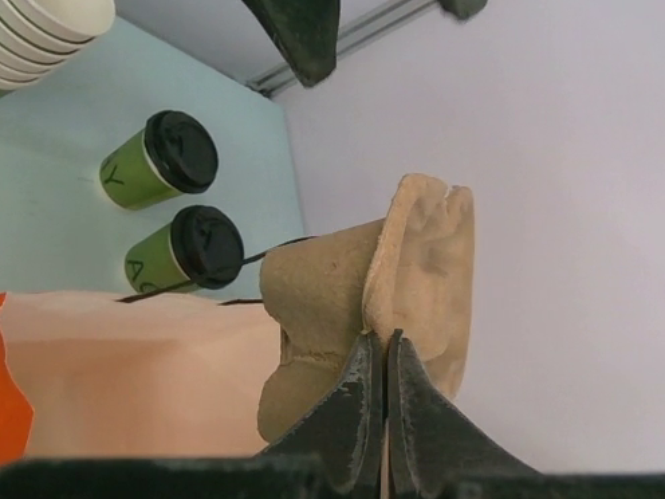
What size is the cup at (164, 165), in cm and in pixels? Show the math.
Actual span ~ 12.2 cm
Opposite edges: (121, 206), (204, 129)
Apparent span = sqrt((204 - 121)**2 + (206 - 129)**2) = 113 px
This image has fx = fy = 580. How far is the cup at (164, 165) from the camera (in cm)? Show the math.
Depth = focal length * actual span / apparent span = 580 * 12.2 / 113 = 62.6 cm
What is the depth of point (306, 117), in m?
0.985
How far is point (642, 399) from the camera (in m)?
0.698
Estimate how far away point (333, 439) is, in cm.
8.1
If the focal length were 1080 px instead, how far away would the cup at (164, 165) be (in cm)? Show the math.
Depth = focal length * actual span / apparent span = 1080 * 12.2 / 113 = 116.6 cm
